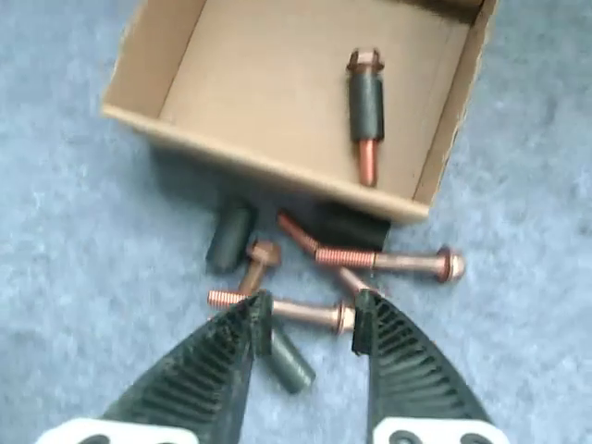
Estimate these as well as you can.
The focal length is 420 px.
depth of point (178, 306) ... 22.6 centimeters
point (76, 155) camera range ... 23.7 centimeters
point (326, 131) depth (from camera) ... 22.9 centimeters
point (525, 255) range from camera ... 21.8 centimeters
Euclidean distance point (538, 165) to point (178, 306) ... 20.6 centimeters
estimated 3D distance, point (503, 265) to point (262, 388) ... 14.1 centimeters
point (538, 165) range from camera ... 22.1 centimeters
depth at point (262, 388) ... 22.0 centimeters
